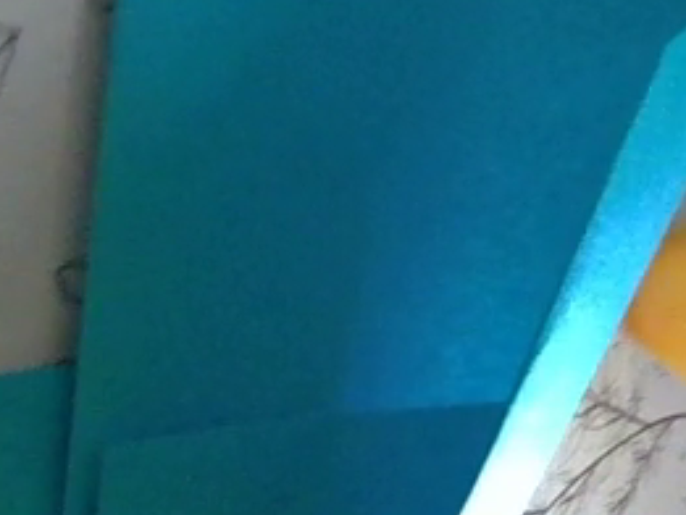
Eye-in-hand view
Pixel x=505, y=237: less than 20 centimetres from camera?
Yes.
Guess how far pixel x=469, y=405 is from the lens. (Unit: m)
Approximately 0.097 metres.
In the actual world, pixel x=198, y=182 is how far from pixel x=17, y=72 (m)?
Approximately 0.016 metres.
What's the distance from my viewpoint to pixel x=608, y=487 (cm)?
Approximately 18.2 centimetres.
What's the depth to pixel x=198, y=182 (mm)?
Approximately 85 millimetres.
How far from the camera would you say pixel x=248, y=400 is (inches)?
Approximately 3.5 inches.
